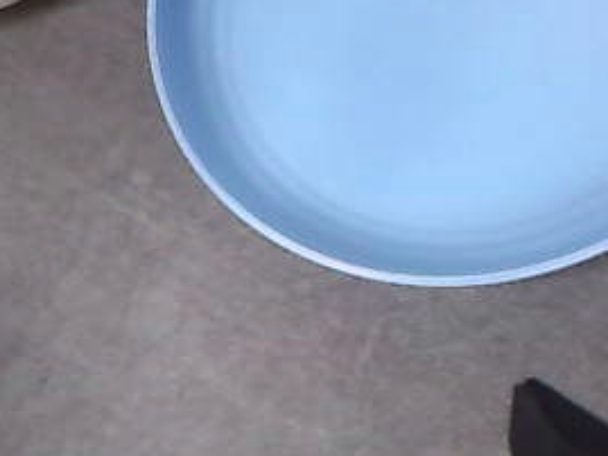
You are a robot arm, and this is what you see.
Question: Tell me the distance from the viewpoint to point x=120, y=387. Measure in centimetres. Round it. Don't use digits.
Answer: thirty-four centimetres

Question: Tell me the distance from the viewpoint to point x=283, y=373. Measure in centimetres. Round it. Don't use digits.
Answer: thirty-three centimetres

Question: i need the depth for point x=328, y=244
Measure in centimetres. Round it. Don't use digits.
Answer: thirty-two centimetres

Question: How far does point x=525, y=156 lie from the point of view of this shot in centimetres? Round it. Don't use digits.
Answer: thirty-two centimetres

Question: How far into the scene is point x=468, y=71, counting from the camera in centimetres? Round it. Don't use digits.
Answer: thirty-three centimetres

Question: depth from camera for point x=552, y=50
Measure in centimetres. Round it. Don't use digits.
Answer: thirty-two centimetres

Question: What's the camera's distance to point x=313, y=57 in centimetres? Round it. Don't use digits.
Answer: thirty-four centimetres

